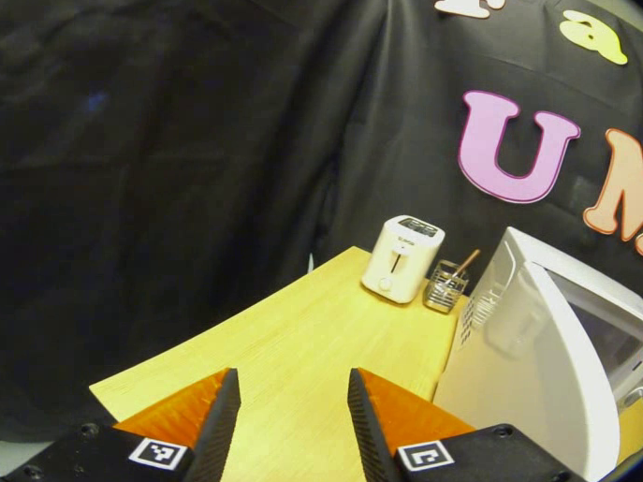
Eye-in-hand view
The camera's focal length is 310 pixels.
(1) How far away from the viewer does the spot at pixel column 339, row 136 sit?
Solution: 0.786m
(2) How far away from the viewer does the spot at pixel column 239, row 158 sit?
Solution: 0.543m
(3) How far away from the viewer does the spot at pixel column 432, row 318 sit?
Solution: 0.572m
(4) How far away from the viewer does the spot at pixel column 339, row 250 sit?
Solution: 0.897m
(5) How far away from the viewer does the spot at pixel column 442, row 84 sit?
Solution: 0.668m
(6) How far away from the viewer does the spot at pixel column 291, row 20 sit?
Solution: 0.472m
